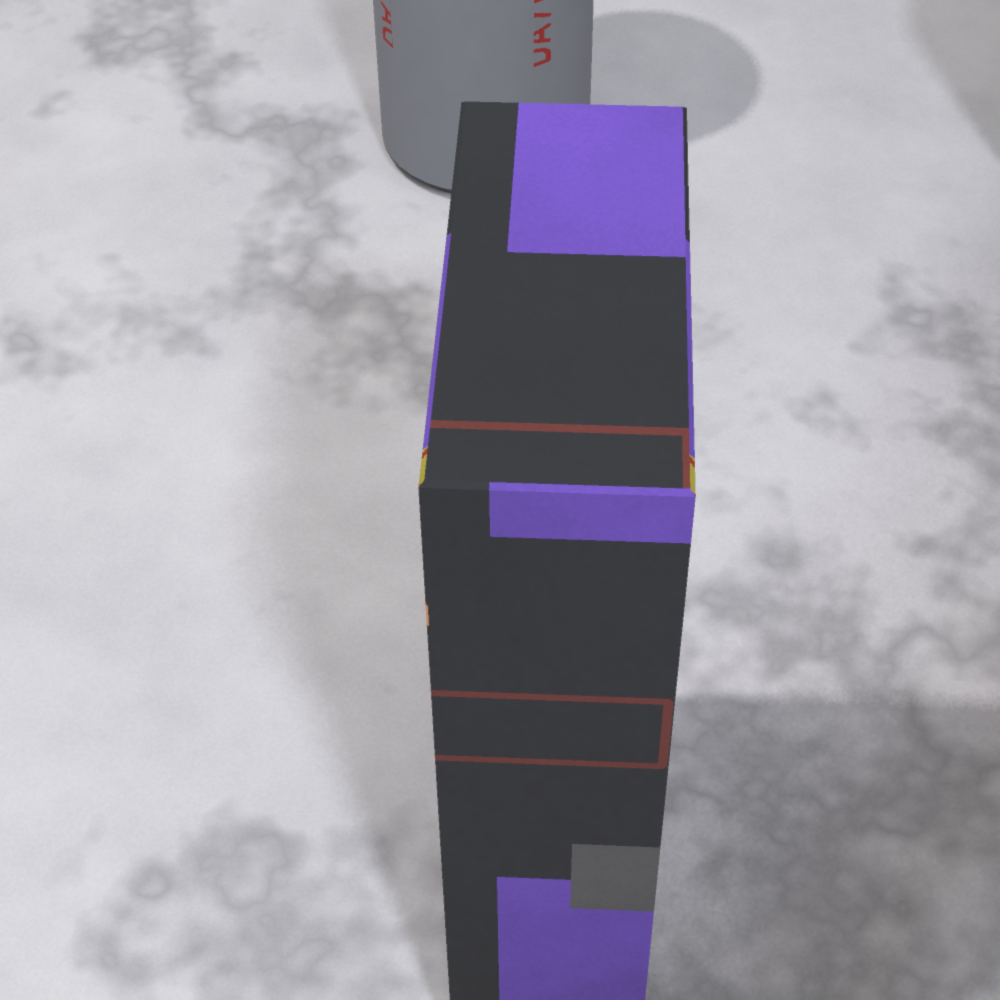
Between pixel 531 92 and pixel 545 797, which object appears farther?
pixel 531 92

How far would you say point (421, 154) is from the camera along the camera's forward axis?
57.4 centimetres

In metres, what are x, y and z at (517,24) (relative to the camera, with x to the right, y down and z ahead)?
(0.005, -0.135, 0.534)

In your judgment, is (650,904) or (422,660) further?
(422,660)

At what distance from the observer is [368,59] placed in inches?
24.95

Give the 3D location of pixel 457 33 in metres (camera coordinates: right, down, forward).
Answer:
(-0.012, -0.133, 0.536)

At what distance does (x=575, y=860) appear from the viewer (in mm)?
335

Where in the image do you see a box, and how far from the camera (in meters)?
(558, 540), 0.271 meters

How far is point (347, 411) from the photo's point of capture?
1.710 ft

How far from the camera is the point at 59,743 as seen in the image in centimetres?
44.7

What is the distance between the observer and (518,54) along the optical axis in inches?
21.34

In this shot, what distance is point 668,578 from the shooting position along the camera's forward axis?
10.87 inches

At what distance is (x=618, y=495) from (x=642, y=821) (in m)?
0.084

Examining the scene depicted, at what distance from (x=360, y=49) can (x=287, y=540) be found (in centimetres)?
22.1

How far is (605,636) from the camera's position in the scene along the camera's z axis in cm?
28.7

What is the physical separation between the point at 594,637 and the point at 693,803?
6.21 inches

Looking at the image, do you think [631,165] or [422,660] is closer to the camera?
[631,165]
